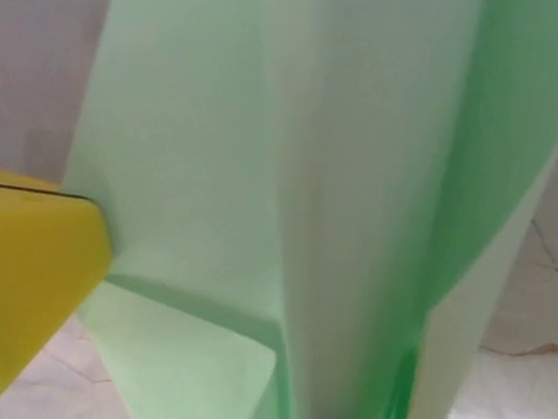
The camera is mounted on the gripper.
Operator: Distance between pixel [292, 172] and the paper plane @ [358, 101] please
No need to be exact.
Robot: About 18 mm
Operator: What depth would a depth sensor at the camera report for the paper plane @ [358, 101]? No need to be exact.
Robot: About 112 mm
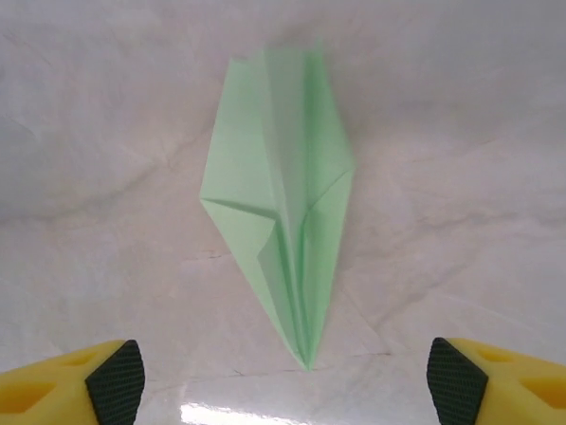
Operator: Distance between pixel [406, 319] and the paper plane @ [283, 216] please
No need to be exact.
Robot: About 100 mm
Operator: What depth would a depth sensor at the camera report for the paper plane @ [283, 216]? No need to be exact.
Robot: About 245 mm
